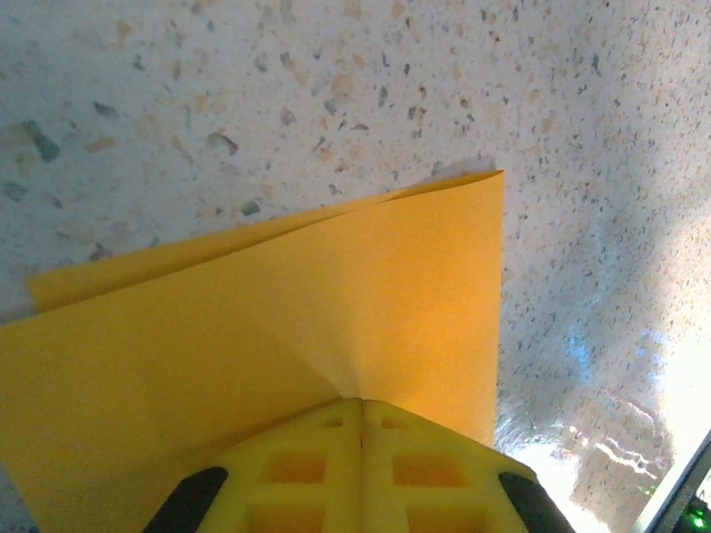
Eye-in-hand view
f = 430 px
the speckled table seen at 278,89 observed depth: 6.6cm
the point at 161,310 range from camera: 6.3cm
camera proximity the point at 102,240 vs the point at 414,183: the point at 102,240
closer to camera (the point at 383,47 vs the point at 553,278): the point at 383,47
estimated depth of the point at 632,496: 26.6cm
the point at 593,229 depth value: 14.5cm
